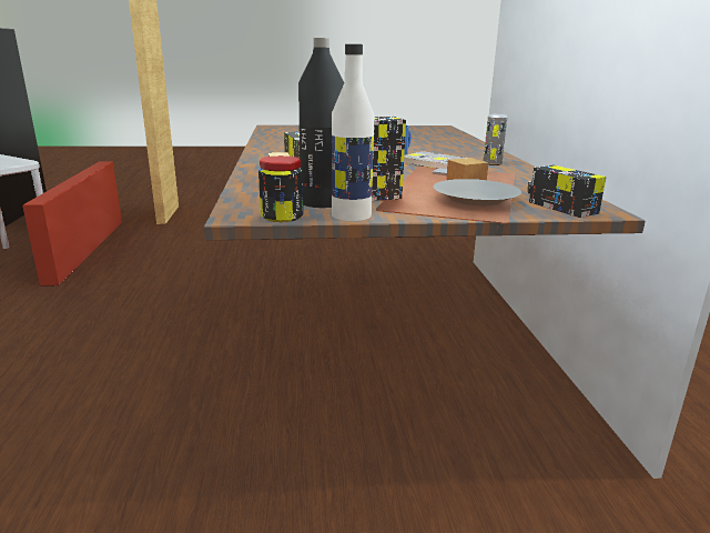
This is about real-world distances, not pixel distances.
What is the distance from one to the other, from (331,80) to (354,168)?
17.5 cm

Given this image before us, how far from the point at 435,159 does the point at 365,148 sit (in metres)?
0.571

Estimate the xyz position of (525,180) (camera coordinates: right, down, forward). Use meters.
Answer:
(0.421, -0.213, 1.334)

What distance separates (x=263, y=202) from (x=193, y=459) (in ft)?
2.328

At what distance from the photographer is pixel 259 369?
1.680 m

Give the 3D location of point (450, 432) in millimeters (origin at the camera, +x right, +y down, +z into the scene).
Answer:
(252, 435, 1416)

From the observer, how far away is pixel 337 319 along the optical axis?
2.001m

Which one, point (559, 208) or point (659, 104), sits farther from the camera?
point (659, 104)

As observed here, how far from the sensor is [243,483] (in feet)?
4.059

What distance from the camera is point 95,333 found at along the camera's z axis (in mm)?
1870

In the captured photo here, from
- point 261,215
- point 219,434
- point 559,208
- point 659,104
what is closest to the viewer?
point 261,215

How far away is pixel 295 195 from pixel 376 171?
209mm

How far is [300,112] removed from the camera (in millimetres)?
1028

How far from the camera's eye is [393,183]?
44.02 inches

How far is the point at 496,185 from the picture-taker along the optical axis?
3.911ft

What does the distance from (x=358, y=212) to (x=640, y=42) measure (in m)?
0.854

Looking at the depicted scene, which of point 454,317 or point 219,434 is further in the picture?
point 454,317

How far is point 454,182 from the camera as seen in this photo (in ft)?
3.963

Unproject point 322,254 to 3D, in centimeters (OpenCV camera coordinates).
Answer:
(-15.9, -5.7, 262.7)

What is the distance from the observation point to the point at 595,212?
3.466ft

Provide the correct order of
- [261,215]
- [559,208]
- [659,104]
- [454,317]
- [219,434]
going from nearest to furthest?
[261,215] < [559,208] < [659,104] < [219,434] < [454,317]

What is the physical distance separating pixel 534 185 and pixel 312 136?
46.9 centimetres
